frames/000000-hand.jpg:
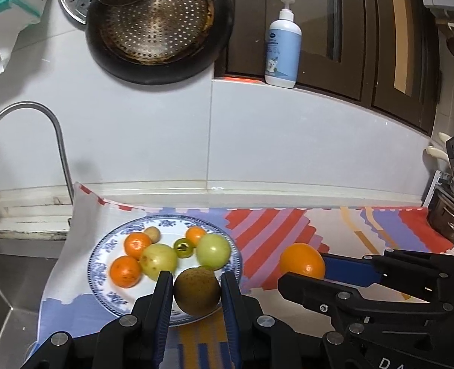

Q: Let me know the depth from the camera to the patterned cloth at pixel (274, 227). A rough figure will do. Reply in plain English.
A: The patterned cloth at pixel (274, 227) sits about 420 mm away.
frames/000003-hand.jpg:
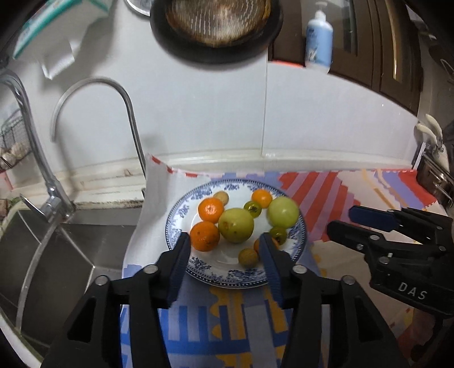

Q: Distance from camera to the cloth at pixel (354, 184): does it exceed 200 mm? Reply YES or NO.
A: YES
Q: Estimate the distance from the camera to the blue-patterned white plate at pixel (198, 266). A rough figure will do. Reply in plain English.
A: About 204 mm from the camera.
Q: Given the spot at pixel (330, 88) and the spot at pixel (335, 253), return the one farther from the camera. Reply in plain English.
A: The spot at pixel (330, 88) is the farther one.
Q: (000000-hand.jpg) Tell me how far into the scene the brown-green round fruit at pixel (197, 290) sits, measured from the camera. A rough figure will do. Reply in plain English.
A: Approximately 110 mm.
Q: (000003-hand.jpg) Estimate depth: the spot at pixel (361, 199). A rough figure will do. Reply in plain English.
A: Somewhere near 311 mm.
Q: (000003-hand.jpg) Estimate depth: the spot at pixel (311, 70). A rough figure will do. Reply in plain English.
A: That's 252 mm.
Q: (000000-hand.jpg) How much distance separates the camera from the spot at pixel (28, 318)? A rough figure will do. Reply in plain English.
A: That's 190 mm.
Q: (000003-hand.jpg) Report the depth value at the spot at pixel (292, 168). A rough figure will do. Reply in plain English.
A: That's 375 mm.
